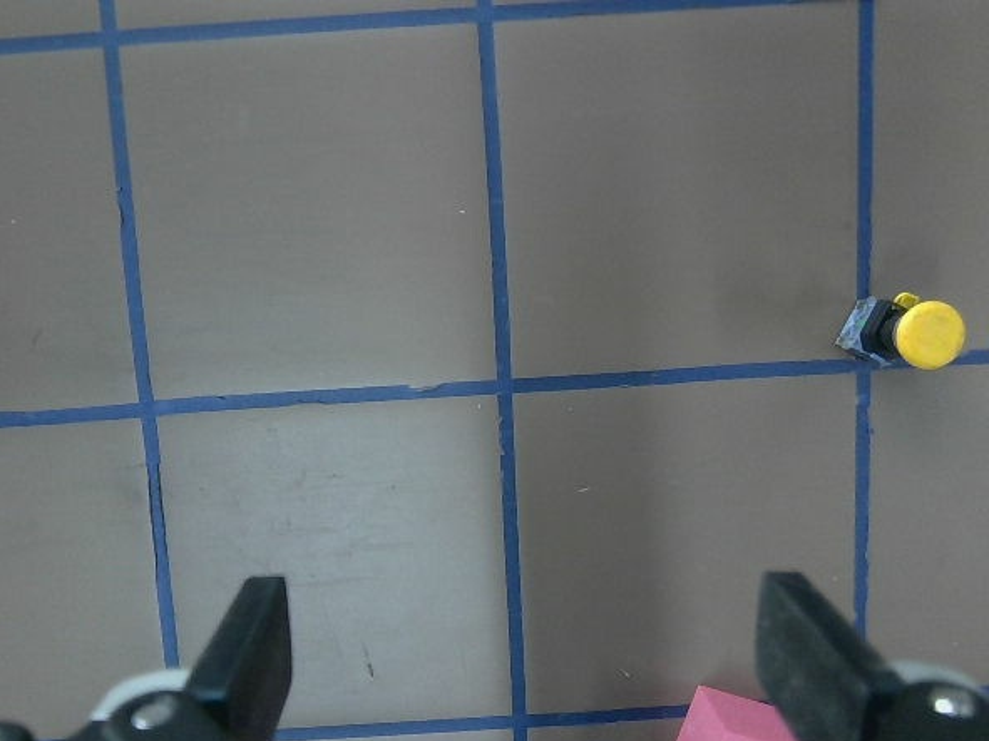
Looking through the wrist camera, the vertical separation between the gripper's forward line and the yellow cap at <931, 330> is 0.018 metres up.
To center on the yellow cap at <931, 330>, the arm must translate right.
The remaining forward travel before the fingers are even with the yellow cap at <931, 330> is 0.297 metres.
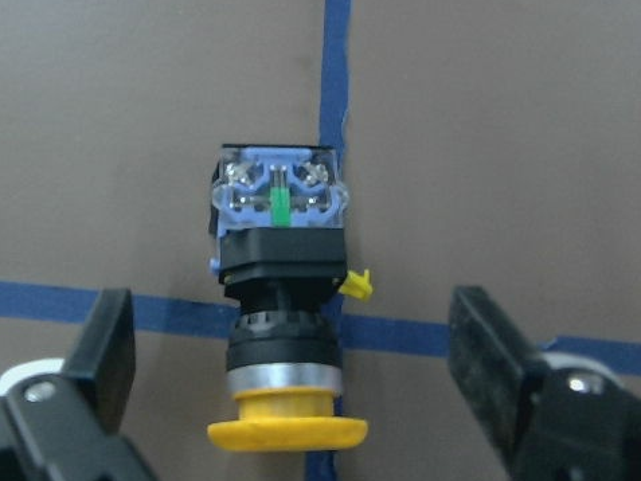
Looking through the wrist camera, the vertical separation between the gripper's forward line and the yellow cap at <286, 419> is 0.018 metres down.
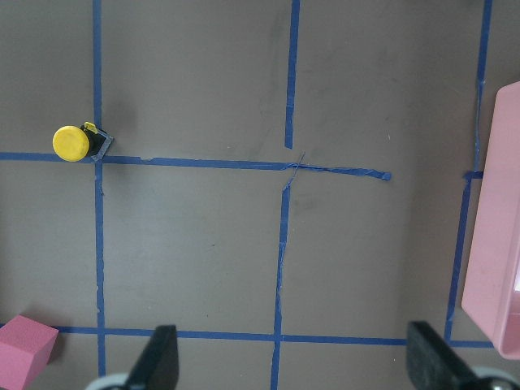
Looking through the wrist camera, the vertical separation between the gripper's forward line and the yellow cap is 0.088 metres up.
